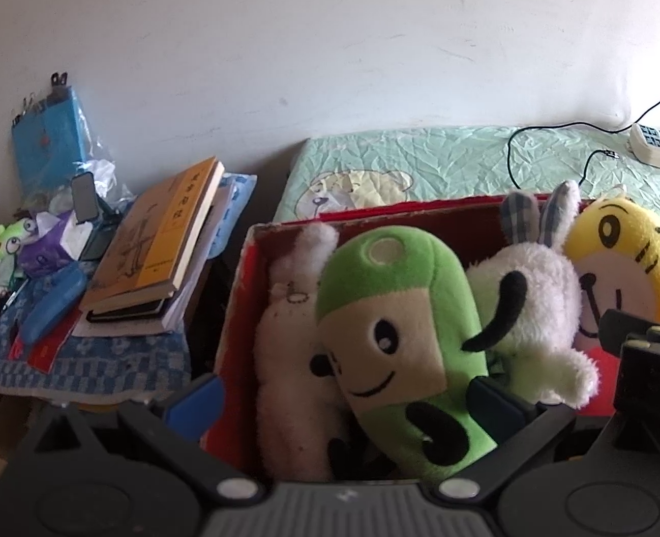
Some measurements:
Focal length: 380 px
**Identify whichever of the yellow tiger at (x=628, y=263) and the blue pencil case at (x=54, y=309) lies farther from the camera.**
The blue pencil case.

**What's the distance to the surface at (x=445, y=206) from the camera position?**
238mm.

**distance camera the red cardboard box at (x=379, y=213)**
247mm.

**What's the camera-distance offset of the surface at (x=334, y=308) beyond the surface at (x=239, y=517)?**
109mm.

